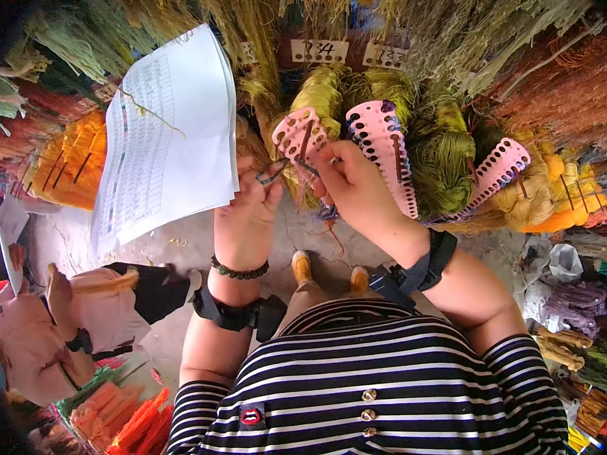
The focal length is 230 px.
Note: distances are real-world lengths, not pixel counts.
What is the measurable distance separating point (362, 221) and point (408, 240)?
0.056 m

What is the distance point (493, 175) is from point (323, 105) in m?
0.311

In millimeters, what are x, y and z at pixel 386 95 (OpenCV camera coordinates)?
(110, -181, 266)

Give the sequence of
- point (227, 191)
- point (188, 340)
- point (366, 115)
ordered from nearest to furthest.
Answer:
1. point (227, 191)
2. point (366, 115)
3. point (188, 340)

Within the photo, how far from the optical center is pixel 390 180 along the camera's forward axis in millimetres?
350

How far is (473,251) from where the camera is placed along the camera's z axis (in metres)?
1.289

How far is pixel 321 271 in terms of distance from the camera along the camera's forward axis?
1.302 metres

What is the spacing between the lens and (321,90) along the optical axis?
0.248 meters

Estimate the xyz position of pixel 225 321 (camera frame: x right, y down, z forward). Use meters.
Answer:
(-0.097, 0.114, 0.260)

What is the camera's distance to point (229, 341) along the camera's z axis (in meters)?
0.274

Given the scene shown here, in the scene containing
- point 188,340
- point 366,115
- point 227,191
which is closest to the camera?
point 227,191

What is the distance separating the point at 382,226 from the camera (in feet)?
0.793

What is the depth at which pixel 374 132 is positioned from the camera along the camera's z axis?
0.862 ft

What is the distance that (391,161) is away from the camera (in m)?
0.307

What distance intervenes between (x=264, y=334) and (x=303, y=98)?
0.307 m

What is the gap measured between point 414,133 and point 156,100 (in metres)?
0.386

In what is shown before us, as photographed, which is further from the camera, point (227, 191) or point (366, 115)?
point (366, 115)

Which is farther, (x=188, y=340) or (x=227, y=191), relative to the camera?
(x=188, y=340)

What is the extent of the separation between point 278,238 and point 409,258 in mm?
1079

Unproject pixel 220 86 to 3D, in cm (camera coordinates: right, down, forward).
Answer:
(-11.5, -18.9, 25.9)

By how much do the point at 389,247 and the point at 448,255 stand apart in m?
0.070

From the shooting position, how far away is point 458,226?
54.6cm
